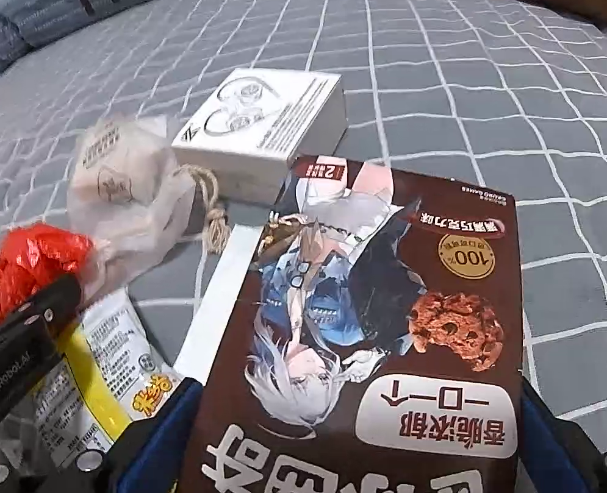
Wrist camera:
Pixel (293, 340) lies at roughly 10.3 cm from the camera.
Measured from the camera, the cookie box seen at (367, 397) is 9.0 cm away.
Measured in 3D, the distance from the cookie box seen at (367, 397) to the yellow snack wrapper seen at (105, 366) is 11.7 cm.
